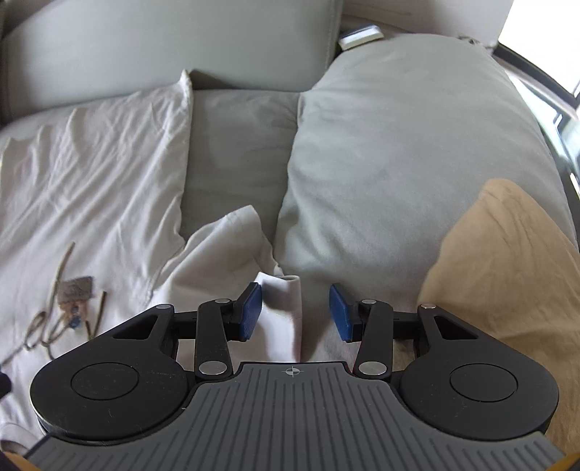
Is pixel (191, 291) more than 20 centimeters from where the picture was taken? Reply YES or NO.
NO.
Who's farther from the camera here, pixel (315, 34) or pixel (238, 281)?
Pixel (315, 34).
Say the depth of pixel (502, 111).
16.8 centimeters.
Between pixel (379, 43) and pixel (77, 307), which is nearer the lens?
Pixel (77, 307).
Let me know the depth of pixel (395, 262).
14.3 centimeters.
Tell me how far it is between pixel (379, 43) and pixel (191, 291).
32.0 centimeters.
